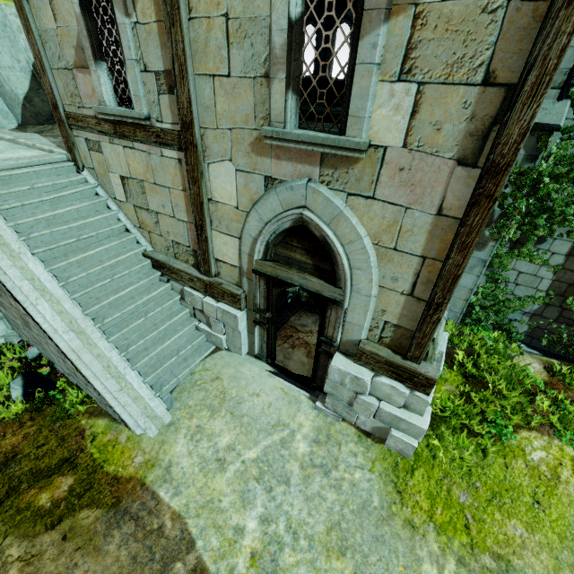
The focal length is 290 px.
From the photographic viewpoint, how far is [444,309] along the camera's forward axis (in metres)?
3.79

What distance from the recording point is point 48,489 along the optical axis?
4520 millimetres

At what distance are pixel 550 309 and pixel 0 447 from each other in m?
11.7

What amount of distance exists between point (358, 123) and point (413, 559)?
19.2 feet

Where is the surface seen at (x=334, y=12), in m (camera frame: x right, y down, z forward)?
(0.50, -2.94, 3.07)

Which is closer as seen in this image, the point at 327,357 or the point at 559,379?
the point at 327,357

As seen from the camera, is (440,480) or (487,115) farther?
(440,480)

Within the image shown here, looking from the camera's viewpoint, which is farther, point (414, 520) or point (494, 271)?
point (494, 271)

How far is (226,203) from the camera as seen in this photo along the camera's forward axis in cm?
503

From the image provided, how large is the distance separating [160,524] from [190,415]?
170cm

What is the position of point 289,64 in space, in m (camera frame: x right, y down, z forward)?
(0.03, -2.65, 3.42)

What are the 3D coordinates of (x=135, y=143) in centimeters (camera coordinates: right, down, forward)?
(-291, -275, 552)

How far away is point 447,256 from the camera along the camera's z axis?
3.45 metres

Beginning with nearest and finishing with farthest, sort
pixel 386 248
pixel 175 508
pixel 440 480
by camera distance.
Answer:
pixel 386 248, pixel 175 508, pixel 440 480

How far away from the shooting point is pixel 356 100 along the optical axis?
10.6 feet

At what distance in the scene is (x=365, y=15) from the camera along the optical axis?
285 cm

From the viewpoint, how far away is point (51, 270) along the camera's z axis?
5.57m

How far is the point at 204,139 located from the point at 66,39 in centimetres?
341

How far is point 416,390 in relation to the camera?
177 inches

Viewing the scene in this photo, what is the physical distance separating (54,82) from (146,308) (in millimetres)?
4957

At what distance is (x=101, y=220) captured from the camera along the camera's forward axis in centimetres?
664

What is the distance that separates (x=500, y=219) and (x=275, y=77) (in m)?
5.68

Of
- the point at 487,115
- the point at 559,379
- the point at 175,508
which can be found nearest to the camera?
the point at 487,115
